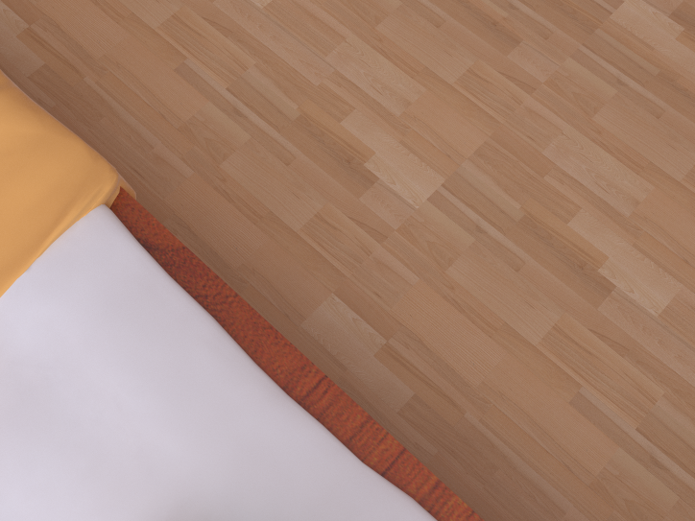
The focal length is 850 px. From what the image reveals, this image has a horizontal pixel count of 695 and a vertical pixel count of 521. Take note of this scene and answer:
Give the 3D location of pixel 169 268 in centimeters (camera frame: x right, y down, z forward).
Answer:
(-20, 1, 96)

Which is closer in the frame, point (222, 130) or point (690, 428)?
point (690, 428)

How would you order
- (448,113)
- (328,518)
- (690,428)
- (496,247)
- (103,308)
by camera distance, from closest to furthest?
(328,518), (103,308), (690,428), (496,247), (448,113)

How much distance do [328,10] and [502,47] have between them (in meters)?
0.30

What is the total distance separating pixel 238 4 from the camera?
1458 millimetres

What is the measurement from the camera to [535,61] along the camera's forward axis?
4.71ft

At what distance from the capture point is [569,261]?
1296 mm

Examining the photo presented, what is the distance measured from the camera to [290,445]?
87 centimetres

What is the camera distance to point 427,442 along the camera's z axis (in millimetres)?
1181

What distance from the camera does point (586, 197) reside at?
52.7 inches

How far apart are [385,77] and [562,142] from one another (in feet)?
1.00

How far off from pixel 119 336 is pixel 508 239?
647mm

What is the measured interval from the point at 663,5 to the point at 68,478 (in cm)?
124

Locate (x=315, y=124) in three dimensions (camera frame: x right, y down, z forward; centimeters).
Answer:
(-5, -22, 137)

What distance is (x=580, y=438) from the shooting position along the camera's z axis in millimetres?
1193

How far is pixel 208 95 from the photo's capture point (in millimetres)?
1385

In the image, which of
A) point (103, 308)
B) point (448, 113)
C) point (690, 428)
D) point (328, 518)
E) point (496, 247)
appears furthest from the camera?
point (448, 113)

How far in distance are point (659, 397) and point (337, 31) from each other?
772 mm

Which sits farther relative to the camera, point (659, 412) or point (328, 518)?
point (659, 412)

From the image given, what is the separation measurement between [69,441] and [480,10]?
3.32 ft

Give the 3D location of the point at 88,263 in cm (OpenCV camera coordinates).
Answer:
(-28, 0, 93)

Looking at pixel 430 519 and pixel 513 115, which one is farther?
pixel 513 115

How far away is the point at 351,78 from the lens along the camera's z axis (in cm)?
141
